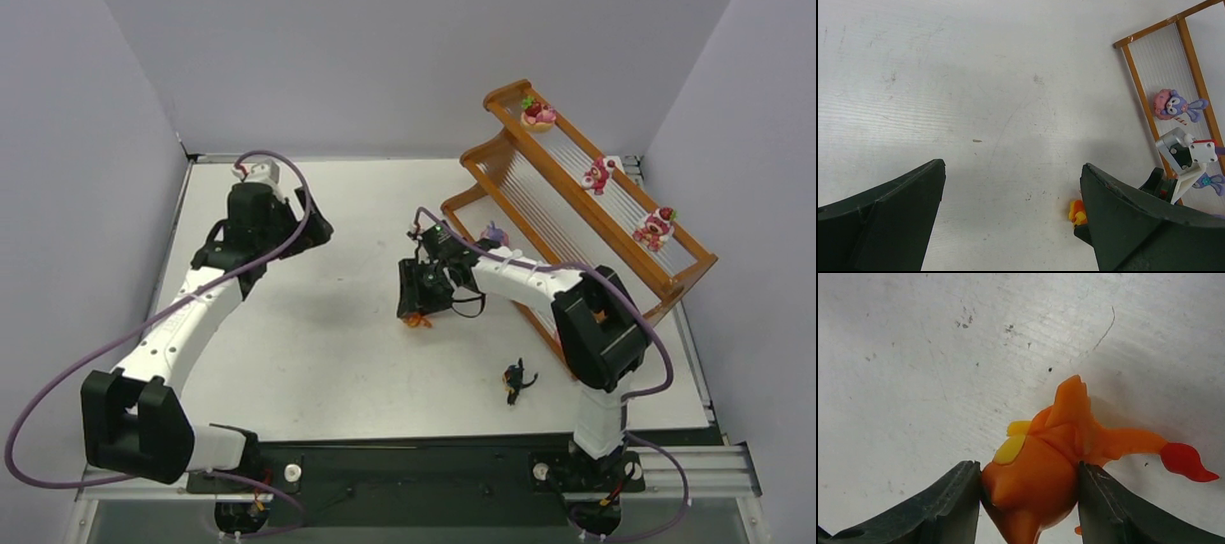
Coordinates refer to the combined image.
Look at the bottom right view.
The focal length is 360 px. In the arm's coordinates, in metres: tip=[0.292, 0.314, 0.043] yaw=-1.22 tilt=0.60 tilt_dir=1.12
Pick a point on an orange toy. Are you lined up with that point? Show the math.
Orange toy: pixel (1037, 474)
Going straight down, the gripper lands at: (1023, 454)
Error right in the picture ≈ 0.012 m
Error up in the picture ≈ 0.003 m
Picture right, in the arm's axes = (cos(yaw), sin(yaw)) = (cos(-1.22), sin(-1.22)) = (0.344, -0.939)
Picture up, in the arm's axes = (-sin(yaw), cos(yaw)) = (0.939, 0.344)
Move = error right × picture right + error up × picture up = 0.012 × (0.344, -0.939) + 0.003 × (0.939, 0.344) = (0.007, -0.010) m
Goal = tip + move = (0.292, 0.314) + (0.007, -0.010) = (0.299, 0.304) m
Length of the move = √(0.007² + (-0.010)²) = 0.012 m
Lined up (within 0.02 m)? 0.012 < 0.02, so yes
